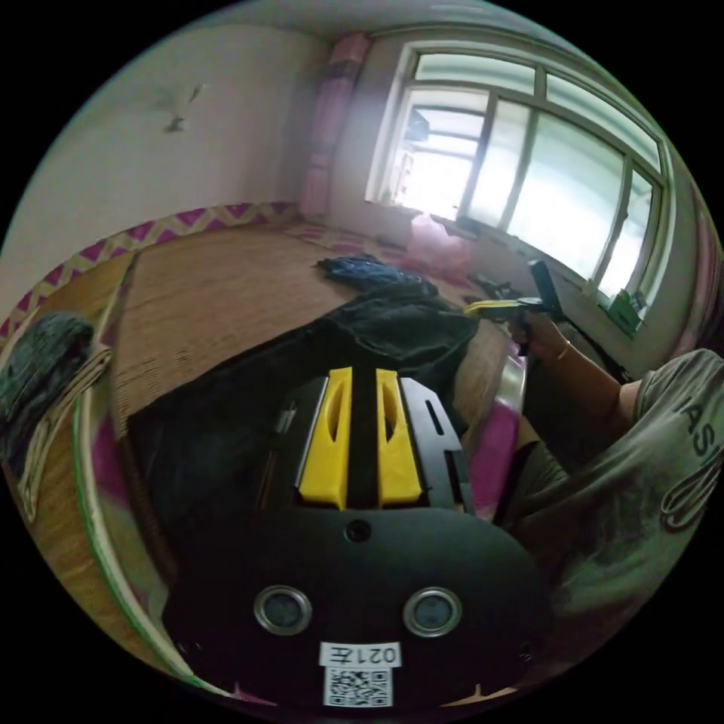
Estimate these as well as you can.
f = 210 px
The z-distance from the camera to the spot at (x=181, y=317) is 37.2 centimetres.
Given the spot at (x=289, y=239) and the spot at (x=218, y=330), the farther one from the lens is the spot at (x=289, y=239).
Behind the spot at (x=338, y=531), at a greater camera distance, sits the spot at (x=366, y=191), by 133.7 centimetres.
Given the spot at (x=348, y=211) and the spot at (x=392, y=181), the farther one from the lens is the spot at (x=348, y=211).
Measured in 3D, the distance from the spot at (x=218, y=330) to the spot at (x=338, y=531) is 44.9 centimetres.
